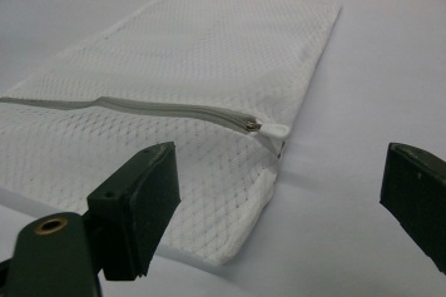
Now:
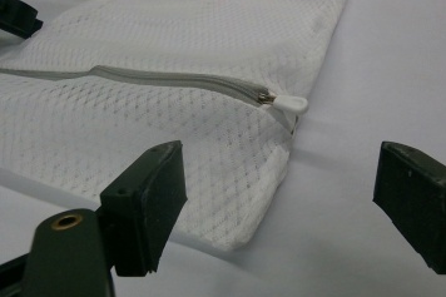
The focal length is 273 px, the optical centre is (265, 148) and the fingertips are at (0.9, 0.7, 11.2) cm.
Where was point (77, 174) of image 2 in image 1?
[81, 197]
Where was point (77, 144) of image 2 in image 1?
[82, 169]
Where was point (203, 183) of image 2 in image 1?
[196, 204]
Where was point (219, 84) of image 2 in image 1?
[211, 114]
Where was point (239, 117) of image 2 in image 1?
[229, 143]
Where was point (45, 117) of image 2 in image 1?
[54, 144]
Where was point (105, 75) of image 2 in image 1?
[109, 106]
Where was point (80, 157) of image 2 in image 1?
[85, 181]
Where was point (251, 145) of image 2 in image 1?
[240, 170]
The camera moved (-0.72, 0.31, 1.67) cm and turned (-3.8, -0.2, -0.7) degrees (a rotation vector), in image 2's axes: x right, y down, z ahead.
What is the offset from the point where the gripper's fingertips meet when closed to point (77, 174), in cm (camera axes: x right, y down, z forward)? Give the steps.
In image 1: (81, 197)
Lens distortion: small
Without the rotation = (81, 197) rotated by (3.8, 0.2, 0.7) degrees = (84, 176)
Shift in x = 84 − 77 = 7 px, too small to triangulate
Depth by eye ≈ 15.9 cm
Right of the camera = (x − centre x) × depth / focal length = (77 − 265) × 15.9 / 273 = -10.9 cm
Down from the camera = (y − centre y) × depth / focal length = (174 − 148) × 15.9 / 273 = 1.5 cm
From the fingertips = (right, down, depth) − fingertips = (-10.9, 1.5, 15.9) − (0.9, 0.7, 11.2) = (-11.8, 0.8, 4.7) cm
Between the fingers? no
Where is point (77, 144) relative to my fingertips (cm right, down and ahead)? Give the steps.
In image 1: (82, 169)
Lens distortion: small
Without the rotation = (82, 169) rotated by (3.8, 0.2, 0.7) degrees = (84, 149)
Shift in x = 84 − 77 = 7 px, too small to triangulate
Depth by eye ≈ 16.4 cm
Right of the camera = (x − centre x) × depth / focal length = (77 − 265) × 16.4 / 273 = -11.3 cm
Down from the camera = (y − centre y) × depth / focal length = (144 − 148) × 16.4 / 273 = -0.2 cm
From the fingertips = (right, down, depth) − fingertips = (-11.3, -0.2, 16.4) − (0.9, 0.7, 11.2) = (-12.2, -0.9, 5.2) cm
Between the fingers? no
